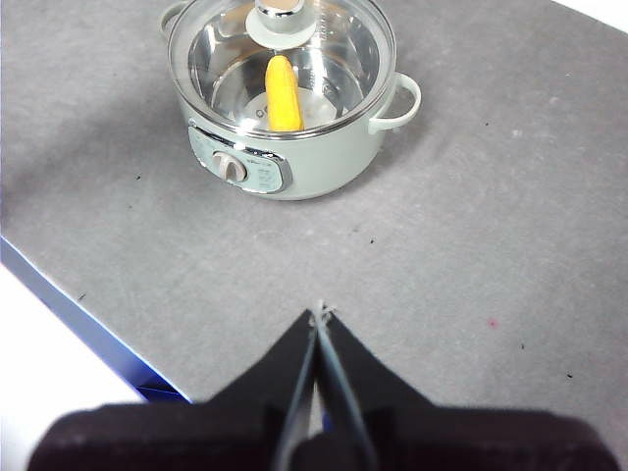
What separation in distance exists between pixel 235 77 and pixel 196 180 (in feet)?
0.455

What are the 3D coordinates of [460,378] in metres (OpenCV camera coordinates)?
(0.143, 0.149, 0.458)

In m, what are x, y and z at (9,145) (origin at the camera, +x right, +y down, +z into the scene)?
(-0.403, -0.114, 0.571)

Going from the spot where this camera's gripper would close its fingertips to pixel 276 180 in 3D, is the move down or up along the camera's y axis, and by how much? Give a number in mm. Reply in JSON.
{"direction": "up", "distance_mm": 83}

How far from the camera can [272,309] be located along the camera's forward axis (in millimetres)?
486

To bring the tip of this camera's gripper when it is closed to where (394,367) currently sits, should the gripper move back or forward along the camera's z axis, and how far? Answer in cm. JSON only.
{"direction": "forward", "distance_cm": 32.8}

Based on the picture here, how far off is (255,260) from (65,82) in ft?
1.262

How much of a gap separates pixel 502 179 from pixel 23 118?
633mm

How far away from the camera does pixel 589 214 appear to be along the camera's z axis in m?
0.542

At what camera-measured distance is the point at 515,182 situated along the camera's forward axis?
0.561 metres

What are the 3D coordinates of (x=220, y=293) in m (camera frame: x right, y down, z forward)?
(-0.113, 0.067, 0.492)

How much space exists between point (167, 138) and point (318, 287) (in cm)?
28.4

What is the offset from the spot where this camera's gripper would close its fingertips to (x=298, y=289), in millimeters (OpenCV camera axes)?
(-26, 37, 362)

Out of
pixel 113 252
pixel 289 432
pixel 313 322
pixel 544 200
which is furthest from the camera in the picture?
pixel 544 200

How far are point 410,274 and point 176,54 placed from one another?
35.1cm

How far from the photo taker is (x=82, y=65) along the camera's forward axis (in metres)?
0.633

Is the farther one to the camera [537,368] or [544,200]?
[544,200]

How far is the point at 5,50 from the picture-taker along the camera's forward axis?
25.30 inches

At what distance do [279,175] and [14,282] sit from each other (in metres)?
0.324

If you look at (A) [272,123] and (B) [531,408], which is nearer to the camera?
(B) [531,408]

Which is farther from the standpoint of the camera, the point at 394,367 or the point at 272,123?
the point at 272,123

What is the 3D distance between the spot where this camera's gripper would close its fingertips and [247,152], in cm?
32.9

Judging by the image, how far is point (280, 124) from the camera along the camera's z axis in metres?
0.497

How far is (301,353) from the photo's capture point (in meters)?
0.100

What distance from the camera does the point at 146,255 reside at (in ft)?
1.673

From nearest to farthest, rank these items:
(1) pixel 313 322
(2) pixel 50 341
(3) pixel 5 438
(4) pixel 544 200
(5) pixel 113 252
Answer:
(1) pixel 313 322 → (3) pixel 5 438 → (2) pixel 50 341 → (5) pixel 113 252 → (4) pixel 544 200

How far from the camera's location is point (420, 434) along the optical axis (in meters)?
0.054
